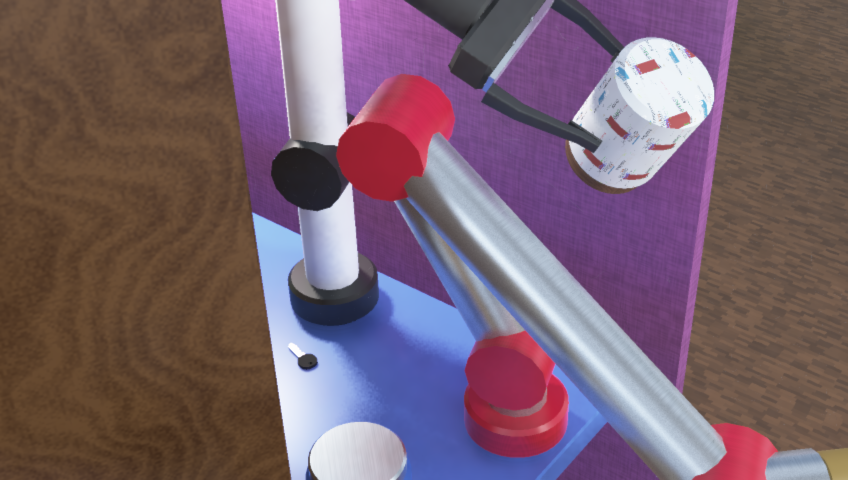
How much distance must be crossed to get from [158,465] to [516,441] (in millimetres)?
359

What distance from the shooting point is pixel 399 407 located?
1090mm

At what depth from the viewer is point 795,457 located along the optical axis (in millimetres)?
841

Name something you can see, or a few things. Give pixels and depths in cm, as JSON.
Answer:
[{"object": "jar", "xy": [640, 114], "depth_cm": 91.5}]

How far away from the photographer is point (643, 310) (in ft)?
3.879

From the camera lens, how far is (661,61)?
3.073 ft

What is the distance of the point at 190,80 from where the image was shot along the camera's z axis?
2.068 ft

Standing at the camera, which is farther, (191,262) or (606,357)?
(606,357)

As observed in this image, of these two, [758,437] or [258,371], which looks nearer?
[258,371]

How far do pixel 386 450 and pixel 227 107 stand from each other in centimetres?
35.2

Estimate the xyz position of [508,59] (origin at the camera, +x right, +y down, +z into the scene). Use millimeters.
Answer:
(71, -152, 967)

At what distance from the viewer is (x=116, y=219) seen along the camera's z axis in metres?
0.656

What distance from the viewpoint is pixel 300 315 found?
1.193 m

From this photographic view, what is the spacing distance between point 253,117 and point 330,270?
35.5 cm

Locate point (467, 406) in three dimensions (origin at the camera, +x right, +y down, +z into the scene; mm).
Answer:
(40, 152, 1042)

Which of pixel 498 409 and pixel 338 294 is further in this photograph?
pixel 338 294

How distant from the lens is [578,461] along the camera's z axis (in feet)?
4.505

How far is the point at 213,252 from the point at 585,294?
1.008 ft
